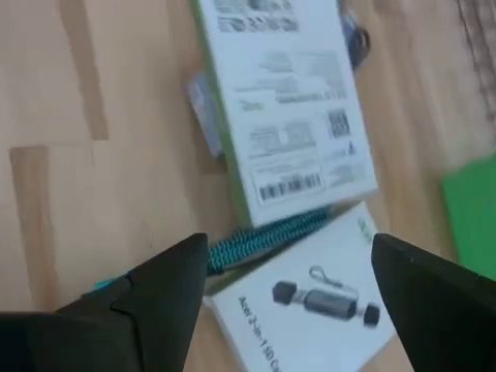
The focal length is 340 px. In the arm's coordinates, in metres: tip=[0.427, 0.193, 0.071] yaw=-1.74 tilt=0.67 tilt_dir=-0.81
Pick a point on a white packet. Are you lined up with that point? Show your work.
White packet: at (302, 303)
Spot straight below the gripper: (219, 244)
Gap right in the picture ≈ 0.047 m
Gap up in the picture ≈ -0.033 m
Picture right, in the arm's axes = (cos(yaw), sin(yaw)) = (cos(-1.74), sin(-1.74)) = (-0.168, -0.986)
Picture up, in the arm's axes = (-sin(yaw), cos(yaw)) = (0.986, -0.168)
Move = gap right × picture right + gap up × picture up = 0.047 × (-0.168, -0.986) + (-0.033) × (0.986, -0.168) = (-0.040, -0.041) m
New position = tip + move = (0.427, 0.193) + (-0.040, -0.041) = (0.387, 0.152) m
Distance to move = √((-0.040)² + (-0.041)²) = 0.057 m
Lined up (within 0.02 m)? 0.057 ≥ 0.02, so no
